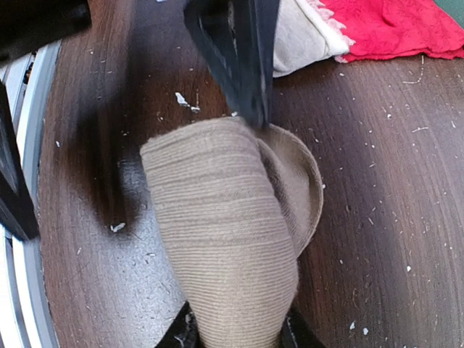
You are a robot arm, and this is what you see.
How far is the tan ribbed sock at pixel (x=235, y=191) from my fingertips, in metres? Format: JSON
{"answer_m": 0.055}

